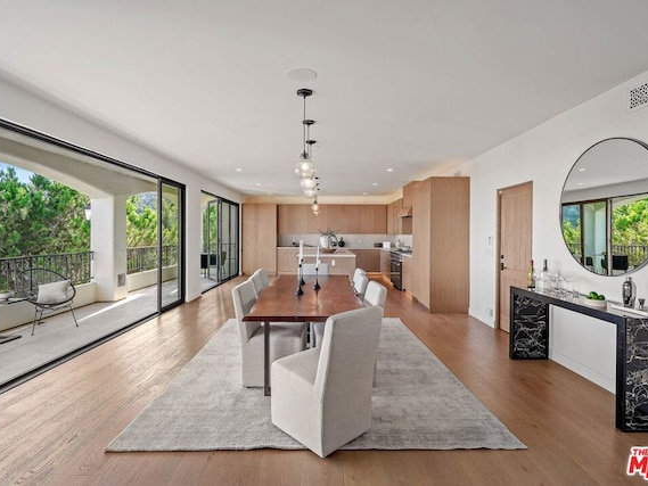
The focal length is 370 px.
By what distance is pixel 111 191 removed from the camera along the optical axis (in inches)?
270

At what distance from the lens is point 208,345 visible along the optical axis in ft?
14.0

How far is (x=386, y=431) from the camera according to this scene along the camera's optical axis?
242 cm

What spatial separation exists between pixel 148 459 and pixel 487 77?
11.7 feet

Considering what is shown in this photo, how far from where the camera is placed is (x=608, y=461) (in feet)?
7.12

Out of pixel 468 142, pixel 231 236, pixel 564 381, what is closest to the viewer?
pixel 564 381

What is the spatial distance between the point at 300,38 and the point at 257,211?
9.26m

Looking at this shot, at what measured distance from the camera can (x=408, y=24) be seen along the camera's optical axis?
2.15 metres

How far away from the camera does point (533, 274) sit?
4.08 metres

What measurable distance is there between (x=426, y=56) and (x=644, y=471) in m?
2.85

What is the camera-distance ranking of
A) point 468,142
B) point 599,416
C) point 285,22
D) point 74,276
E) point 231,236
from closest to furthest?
point 285,22
point 599,416
point 468,142
point 74,276
point 231,236

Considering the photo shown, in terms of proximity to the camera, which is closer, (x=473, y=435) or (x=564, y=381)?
(x=473, y=435)

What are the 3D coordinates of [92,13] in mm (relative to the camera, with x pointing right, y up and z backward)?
(-1292, 1285, -2018)

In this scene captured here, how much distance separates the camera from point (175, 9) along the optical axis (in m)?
1.99

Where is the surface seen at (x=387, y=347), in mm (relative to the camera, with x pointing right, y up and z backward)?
(729, -1201, -4201)

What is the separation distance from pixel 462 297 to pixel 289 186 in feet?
16.3

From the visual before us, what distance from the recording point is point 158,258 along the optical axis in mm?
5732

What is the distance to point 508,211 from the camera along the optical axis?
4998 millimetres

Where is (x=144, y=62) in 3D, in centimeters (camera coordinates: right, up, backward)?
(-130, 131, -262)

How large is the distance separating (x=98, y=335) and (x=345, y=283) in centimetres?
341

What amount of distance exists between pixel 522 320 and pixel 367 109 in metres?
2.76

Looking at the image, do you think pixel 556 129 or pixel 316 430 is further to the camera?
pixel 556 129
